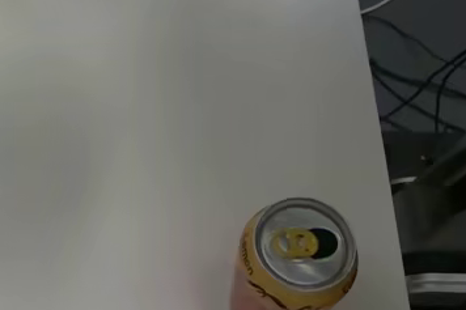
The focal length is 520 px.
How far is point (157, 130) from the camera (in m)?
0.47
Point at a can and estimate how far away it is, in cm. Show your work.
Pixel: (287, 268)
Edges: (243, 232), (330, 307)
Size in the image = √((330 − 243)² + (307 − 232)²) = 115 px
Actual size ≈ 6.1 cm
Depth = focal length × actual size ÷ size in the image = 520 × 6.1 ÷ 115 = 27.6 cm
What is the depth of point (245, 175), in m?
0.44
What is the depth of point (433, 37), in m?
1.52
